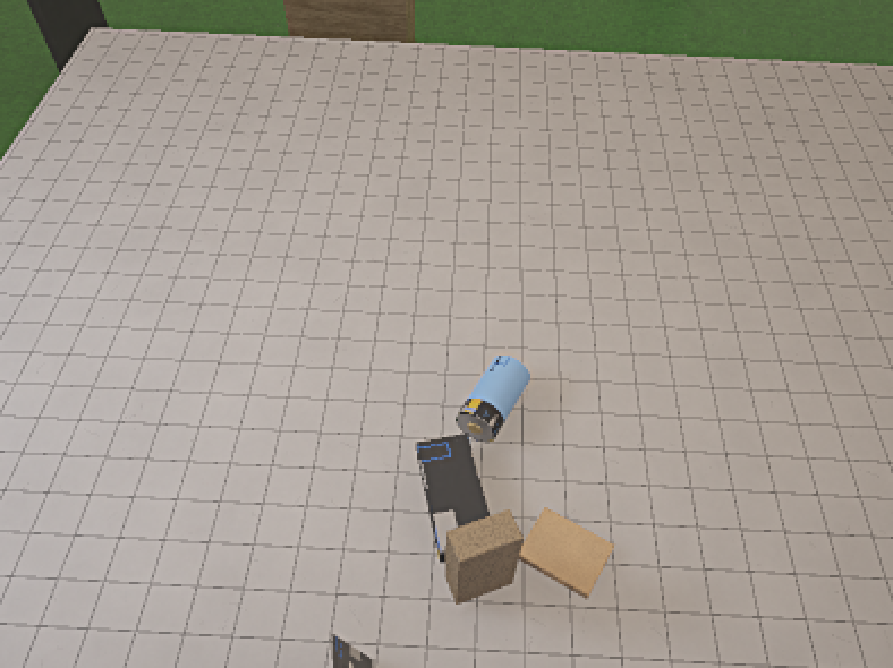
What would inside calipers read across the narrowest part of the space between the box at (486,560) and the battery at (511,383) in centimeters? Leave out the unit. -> 8.5
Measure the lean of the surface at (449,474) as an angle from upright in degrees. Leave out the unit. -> 90
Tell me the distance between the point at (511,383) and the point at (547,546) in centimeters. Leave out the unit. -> 12.3
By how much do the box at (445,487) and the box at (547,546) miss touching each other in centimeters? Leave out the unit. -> 1.5
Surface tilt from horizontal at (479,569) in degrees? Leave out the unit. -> 90
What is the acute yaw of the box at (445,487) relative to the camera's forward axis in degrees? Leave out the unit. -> 13
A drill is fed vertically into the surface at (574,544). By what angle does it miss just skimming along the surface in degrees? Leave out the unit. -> 90
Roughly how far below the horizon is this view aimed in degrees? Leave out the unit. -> 50
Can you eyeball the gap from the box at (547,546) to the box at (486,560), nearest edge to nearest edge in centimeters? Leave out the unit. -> 0.9
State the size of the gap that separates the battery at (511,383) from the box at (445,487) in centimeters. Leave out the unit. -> 0.7
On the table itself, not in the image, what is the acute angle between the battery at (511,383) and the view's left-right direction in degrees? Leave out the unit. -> 61
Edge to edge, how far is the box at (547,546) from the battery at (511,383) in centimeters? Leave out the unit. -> 6.2
